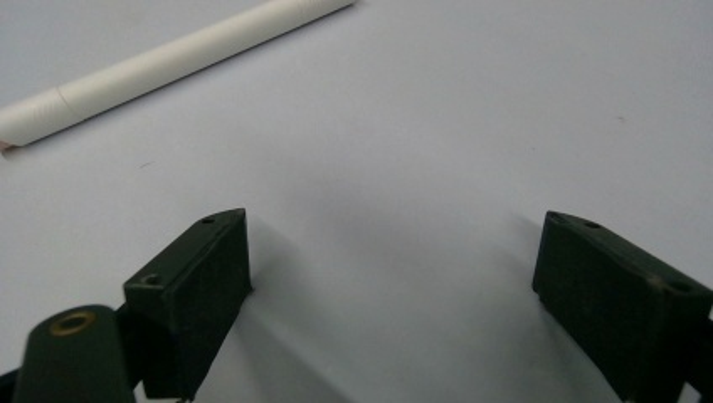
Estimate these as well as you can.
| camera depth of pixel (663, 138) (inches) | 4.9 |
| camera depth of pixel (596, 324) (inches) | 2.7 |
| camera depth of pixel (135, 128) (inches) | 5.1 |
| camera depth of pixel (264, 306) (inches) | 3.9 |
| camera depth of pixel (473, 376) (inches) | 3.6 |
| camera depth of pixel (106, 363) (inches) | 1.8 |
